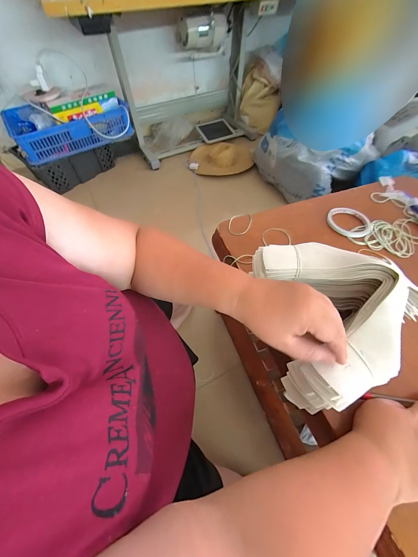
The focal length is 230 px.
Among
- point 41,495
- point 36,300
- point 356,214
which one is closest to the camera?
point 41,495

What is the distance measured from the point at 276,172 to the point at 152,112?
95.0 centimetres

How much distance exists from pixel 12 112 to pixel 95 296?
1.509 meters

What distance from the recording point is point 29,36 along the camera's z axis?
2.981ft

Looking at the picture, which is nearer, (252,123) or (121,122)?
(121,122)

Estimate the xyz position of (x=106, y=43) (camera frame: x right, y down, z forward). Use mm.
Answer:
(-502, -1155, 999)

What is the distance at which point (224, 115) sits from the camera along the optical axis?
164.9 centimetres

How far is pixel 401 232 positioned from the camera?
52.3cm

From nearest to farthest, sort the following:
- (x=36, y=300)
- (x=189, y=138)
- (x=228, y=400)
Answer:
(x=36, y=300) → (x=228, y=400) → (x=189, y=138)

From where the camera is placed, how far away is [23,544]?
121mm

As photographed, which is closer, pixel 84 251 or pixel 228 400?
pixel 84 251

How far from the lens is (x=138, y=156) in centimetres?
141.0

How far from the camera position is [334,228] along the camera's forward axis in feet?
1.713

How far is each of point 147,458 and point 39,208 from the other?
0.249 metres

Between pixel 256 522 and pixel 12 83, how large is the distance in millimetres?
1736

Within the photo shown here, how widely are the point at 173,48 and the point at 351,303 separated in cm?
170.1

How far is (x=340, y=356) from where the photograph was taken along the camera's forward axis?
25.1cm

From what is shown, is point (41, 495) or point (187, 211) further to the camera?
point (187, 211)

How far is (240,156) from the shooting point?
1.340 metres

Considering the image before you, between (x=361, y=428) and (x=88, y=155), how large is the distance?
1.490 metres

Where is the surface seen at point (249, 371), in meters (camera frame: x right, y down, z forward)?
(0.117, 0.271, 0.704)

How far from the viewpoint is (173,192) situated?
4.706 feet

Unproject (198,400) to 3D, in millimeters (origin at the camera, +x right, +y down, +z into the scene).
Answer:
(-36, 370, 726)
